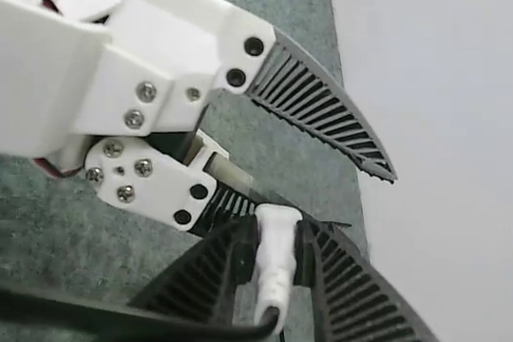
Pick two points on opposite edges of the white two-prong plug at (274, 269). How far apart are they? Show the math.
Actual size ≈ 1.1 cm
Edges: (256, 269), (296, 269)
Apparent size = 296 − 256 = 40 px
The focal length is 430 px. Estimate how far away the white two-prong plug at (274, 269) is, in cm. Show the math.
Distance from the camera = focal length × actual size ÷ apparent size = 430 × 1.1 ÷ 40 = 11.8 cm
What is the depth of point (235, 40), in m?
0.12
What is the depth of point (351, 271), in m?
0.11
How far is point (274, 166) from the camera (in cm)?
46.7
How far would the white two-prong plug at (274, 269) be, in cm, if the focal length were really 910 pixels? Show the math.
Distance from the camera = focal length × actual size ÷ apparent size = 910 × 1.1 ÷ 40 = 25.0 cm
